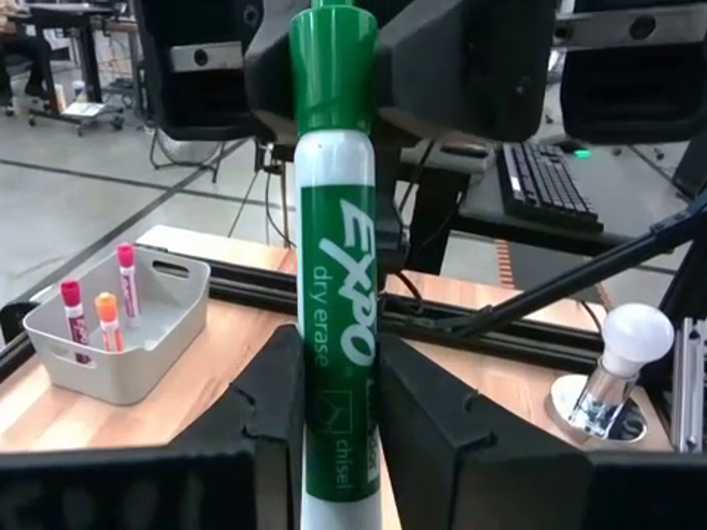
### Grasp planning: width of the barrel? Use a full sentence.
In reality, the barrel is 1.5 cm wide.

### If you measured the barrel with a tape, what would you get along its longest side? Use a full sentence.
At full length, the barrel measures close to 7.4 cm.

